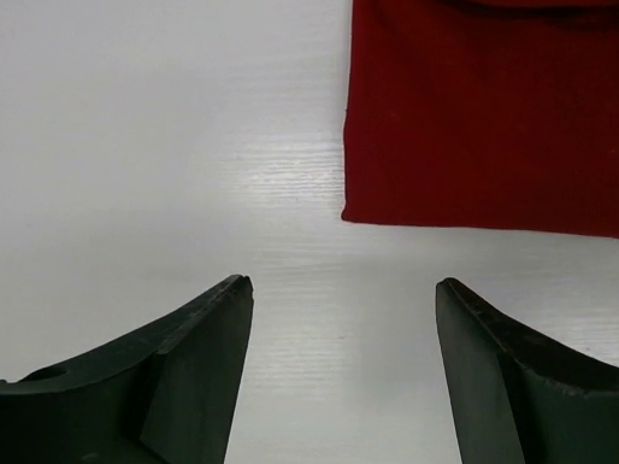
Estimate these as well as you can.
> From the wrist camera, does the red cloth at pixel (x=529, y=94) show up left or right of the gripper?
Compared with the jaws, the red cloth at pixel (x=529, y=94) is off to the right.
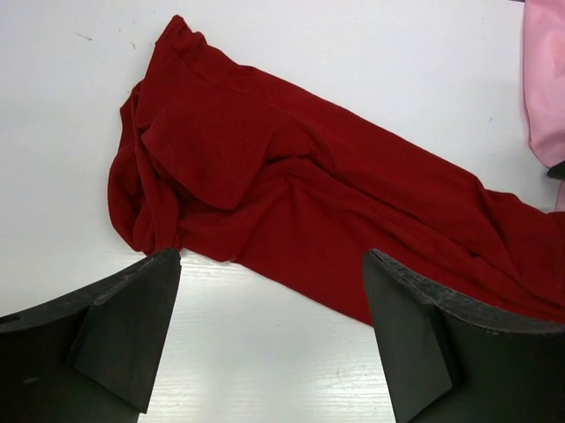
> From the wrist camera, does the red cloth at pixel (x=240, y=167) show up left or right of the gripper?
Compared with the jaws, the red cloth at pixel (x=240, y=167) is off to the left.
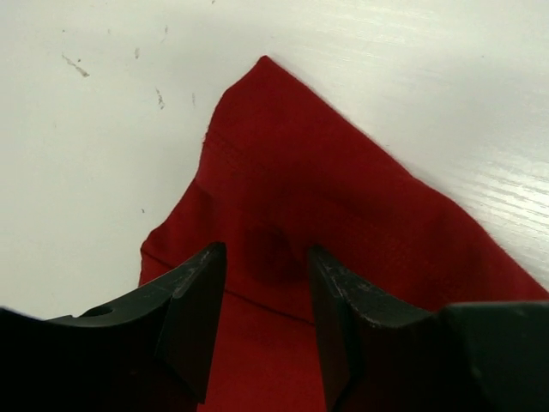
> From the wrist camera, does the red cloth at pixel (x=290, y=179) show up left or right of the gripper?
Compared with the jaws, the red cloth at pixel (x=290, y=179) is off to the right.
